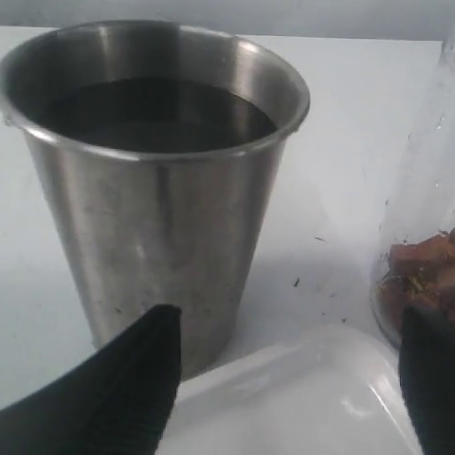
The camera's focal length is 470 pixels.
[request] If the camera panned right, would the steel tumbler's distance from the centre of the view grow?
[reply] Yes.
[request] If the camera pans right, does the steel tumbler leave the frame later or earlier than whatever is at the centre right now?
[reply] Earlier.
